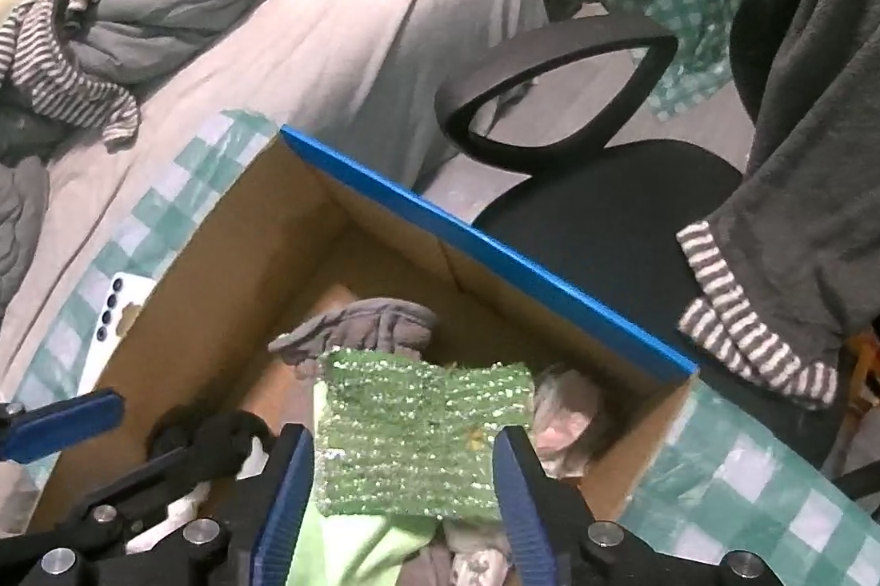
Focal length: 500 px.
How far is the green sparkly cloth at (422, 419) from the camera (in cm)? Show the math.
Physical size ≈ 7.1 cm
Opposite edges: (416, 515), (427, 363)
Size in pixels = √((427 - 416)² + (515 - 363)²) = 152 px
Depth = focal length · physical size / size in pixels = 500 · 7.1 / 152 = 23.4 cm
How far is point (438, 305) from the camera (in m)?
0.30
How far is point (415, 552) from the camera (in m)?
0.24
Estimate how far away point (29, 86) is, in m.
0.70
